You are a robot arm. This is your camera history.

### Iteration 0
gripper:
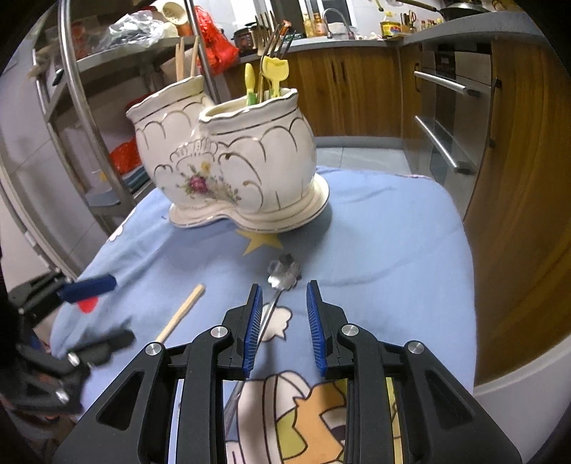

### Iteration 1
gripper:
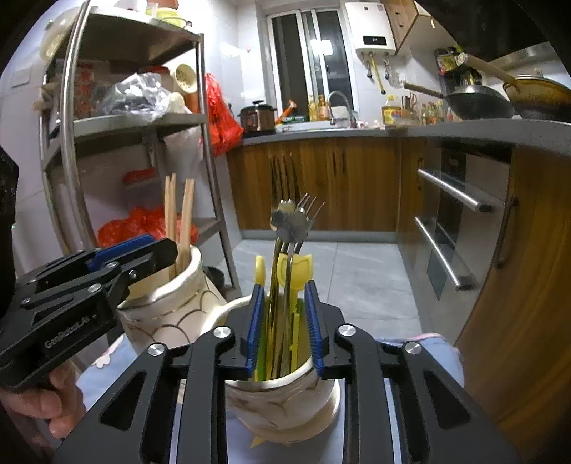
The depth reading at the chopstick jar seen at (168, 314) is twelve centimetres.
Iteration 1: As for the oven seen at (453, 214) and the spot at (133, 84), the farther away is the oven seen at (453, 214).
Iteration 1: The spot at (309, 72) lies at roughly one hundred sixty-six centimetres from the camera.
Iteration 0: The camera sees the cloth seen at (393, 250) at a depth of sixteen centimetres.
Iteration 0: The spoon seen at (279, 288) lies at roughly sixteen centimetres from the camera.
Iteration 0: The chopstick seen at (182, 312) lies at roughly sixteen centimetres from the camera.
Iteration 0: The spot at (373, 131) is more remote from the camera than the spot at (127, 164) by seventy-eight centimetres.
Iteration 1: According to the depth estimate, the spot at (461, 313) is forty-three centimetres from the camera.
